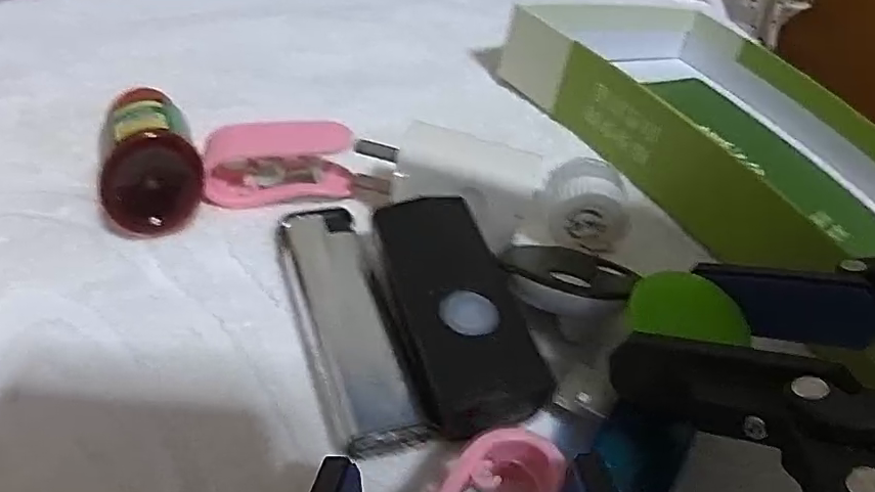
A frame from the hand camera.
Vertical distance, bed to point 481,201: 2.0 cm
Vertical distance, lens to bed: 12.7 cm
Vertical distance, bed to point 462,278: 1.8 cm
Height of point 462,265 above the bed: 1.9 cm
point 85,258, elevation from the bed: 0.0 cm
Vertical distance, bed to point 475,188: 2.3 cm
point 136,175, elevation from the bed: 2.4 cm
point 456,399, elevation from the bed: 1.7 cm
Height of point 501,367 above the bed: 1.8 cm
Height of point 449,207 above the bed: 1.9 cm
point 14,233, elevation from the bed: 0.0 cm
